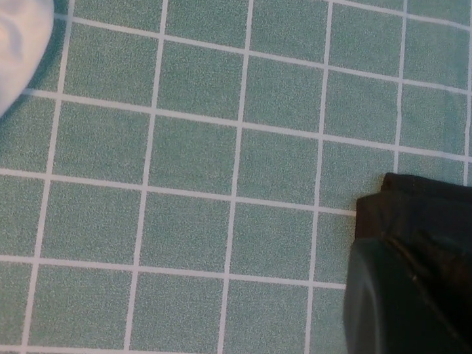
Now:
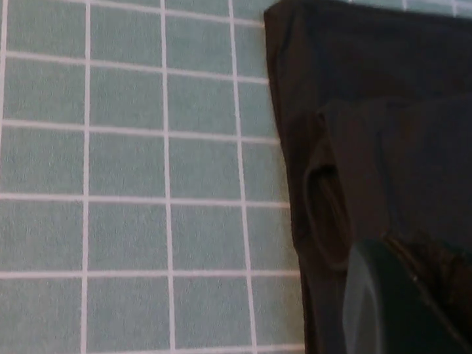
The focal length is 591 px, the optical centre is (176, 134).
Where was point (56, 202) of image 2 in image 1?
out of view
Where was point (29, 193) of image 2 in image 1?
out of view
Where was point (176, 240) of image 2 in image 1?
out of view
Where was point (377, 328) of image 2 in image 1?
on the gripper
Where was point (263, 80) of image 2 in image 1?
hidden
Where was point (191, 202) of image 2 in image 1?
out of view
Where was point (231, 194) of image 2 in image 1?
out of view
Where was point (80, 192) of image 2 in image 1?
out of view
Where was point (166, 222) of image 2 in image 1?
out of view
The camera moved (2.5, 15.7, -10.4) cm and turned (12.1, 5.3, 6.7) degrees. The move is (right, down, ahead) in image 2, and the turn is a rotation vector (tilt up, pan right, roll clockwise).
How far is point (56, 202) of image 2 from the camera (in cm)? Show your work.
Match in image 1: out of view, so can't triangulate
Depth by eye ≈ 35.4 cm
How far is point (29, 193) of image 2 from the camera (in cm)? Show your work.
Match in image 1: out of view, so can't triangulate
Depth by eye ≈ 35.1 cm
